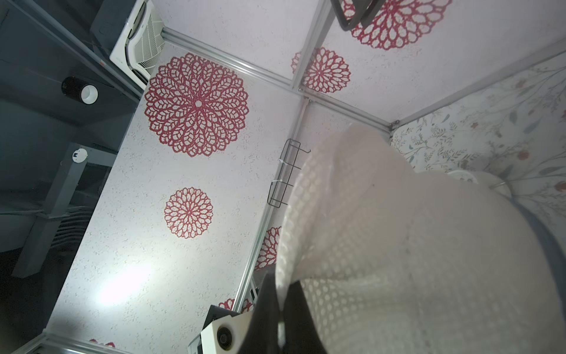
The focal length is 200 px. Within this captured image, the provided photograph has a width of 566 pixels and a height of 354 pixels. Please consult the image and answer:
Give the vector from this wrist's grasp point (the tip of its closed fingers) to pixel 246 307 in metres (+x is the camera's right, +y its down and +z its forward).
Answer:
(-0.127, 0.404, 0.625)

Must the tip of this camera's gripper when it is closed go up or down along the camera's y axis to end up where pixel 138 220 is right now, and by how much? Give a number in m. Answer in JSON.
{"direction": "down", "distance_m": 0.105}

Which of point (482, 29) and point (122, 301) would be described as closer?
point (482, 29)

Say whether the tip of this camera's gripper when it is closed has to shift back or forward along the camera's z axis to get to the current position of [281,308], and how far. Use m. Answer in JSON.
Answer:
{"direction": "back", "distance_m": 0.025}

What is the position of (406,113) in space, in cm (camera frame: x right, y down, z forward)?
(45.8, -20.2, 71.7)

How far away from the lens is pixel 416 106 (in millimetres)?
665

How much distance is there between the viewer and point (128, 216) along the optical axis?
693mm

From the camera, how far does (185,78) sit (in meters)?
0.757

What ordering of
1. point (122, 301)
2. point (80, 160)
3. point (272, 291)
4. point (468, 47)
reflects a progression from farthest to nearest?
point (80, 160) > point (122, 301) > point (468, 47) > point (272, 291)

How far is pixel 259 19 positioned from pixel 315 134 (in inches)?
16.15

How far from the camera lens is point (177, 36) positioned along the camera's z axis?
2.438ft

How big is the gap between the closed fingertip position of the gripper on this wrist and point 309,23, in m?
0.604

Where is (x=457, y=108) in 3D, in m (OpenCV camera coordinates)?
(0.462, -0.158, 0.516)

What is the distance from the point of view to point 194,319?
69.6 cm

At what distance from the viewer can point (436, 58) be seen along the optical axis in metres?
0.494

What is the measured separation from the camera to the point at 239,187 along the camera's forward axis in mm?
752

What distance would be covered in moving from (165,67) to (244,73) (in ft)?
0.976

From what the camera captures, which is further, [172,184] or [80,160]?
[80,160]

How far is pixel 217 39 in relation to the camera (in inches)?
27.45

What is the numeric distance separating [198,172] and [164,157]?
0.133 m

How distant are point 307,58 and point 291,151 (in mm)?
296

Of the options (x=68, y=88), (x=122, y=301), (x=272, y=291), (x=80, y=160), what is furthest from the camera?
(x=80, y=160)

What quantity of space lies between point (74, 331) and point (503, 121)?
4.240 feet

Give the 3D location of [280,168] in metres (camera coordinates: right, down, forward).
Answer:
(-0.002, -0.019, 0.753)

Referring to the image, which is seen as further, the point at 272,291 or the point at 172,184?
the point at 172,184

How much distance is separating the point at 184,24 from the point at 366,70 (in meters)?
0.633

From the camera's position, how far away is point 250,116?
2.552ft
